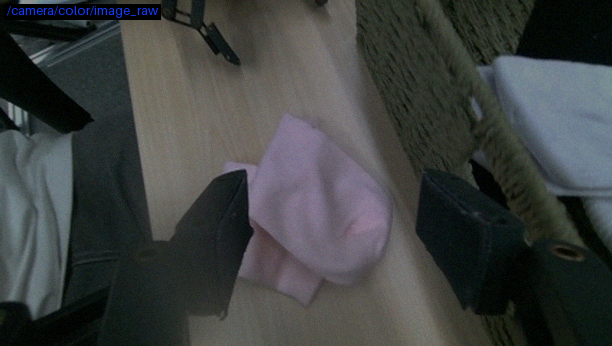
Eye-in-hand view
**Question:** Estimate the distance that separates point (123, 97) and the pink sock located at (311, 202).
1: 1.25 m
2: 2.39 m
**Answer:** 1

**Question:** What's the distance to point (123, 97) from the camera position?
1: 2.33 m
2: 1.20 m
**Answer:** 2

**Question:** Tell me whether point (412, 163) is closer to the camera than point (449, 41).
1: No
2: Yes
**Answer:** 1

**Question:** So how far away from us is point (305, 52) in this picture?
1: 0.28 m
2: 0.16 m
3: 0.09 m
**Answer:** 1

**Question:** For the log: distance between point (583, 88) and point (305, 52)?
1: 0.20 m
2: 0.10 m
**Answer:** 1

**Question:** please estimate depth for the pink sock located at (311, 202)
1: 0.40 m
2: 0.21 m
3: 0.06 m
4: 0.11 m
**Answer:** 2

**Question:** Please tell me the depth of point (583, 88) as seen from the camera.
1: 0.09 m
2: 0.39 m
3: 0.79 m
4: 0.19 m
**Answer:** 4

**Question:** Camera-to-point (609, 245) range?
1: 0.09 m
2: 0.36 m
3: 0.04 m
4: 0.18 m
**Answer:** 4

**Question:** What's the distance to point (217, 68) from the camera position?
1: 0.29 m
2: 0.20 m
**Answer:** 1

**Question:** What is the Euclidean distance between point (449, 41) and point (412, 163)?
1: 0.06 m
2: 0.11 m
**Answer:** 2

